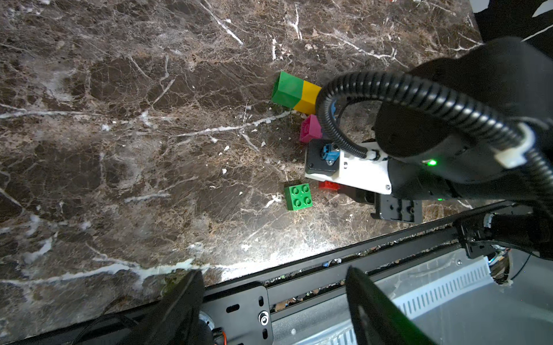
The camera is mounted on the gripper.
Operator: which way does the green block at x=298, y=193 move in the image to get to the yellow brick at x=304, y=107, up or down?
Robot: up
Operator: Is the green block at x=298, y=193 under 20 millimetres across? Write 1 for yes and 0 for no.
Robot: 0
